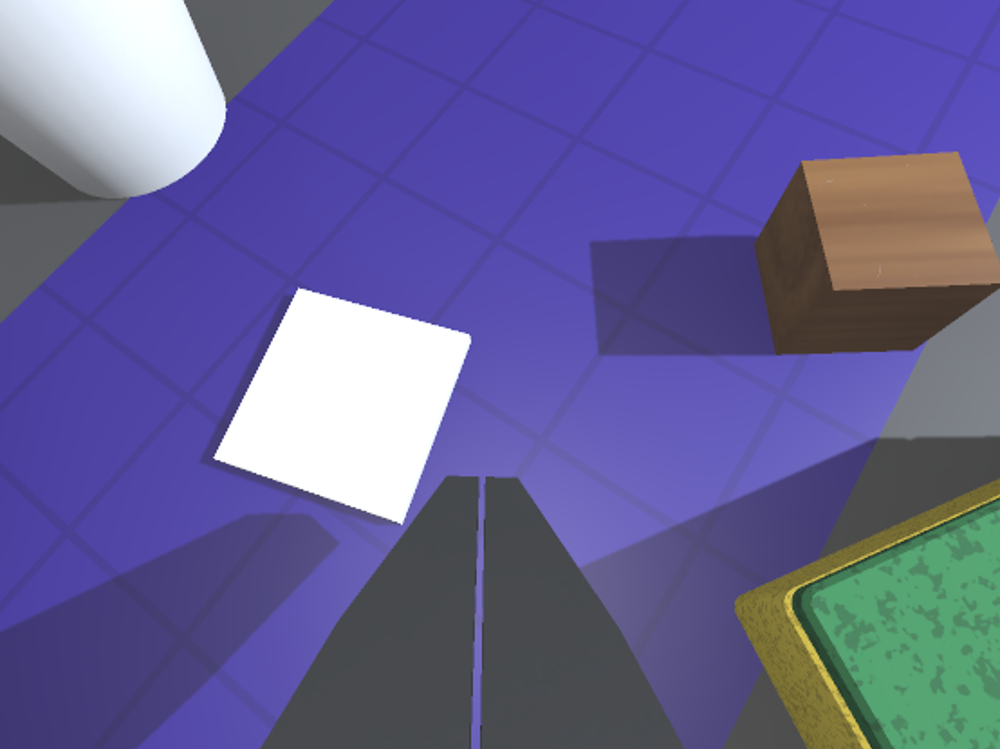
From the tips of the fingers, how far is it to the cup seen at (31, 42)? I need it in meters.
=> Approx. 0.133 m
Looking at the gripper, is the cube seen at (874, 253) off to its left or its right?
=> Right
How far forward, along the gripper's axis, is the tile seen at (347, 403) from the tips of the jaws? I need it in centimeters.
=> Approx. 4.0 cm
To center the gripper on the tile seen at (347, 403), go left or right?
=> Left
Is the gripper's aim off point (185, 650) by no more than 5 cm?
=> Nope
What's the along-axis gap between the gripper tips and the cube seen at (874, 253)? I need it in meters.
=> Approx. 0.026 m
